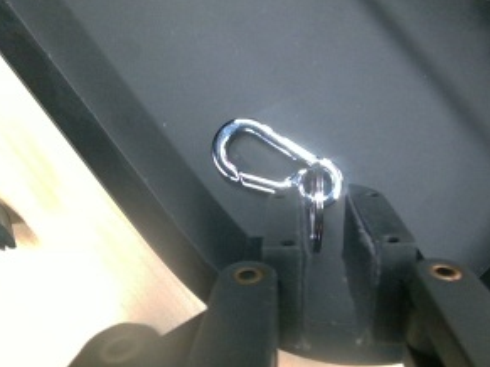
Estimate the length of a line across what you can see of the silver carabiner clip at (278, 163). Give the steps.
Real span ≈ 2.0 cm
Edge pixels: (267, 190), (288, 141)
Apparent span = √((288 - 267)² + (190 - 141)²) = 53 px
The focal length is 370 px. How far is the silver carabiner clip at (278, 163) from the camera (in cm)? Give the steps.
Distance from the camera = focal length · real span / apparent span = 370 · 2.0 / 53 = 14.0 cm
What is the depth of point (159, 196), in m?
0.14
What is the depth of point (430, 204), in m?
0.14
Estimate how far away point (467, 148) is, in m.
0.14
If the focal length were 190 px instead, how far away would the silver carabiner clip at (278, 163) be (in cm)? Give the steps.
Distance from the camera = focal length · real span / apparent span = 190 · 2.0 / 53 = 7.2 cm
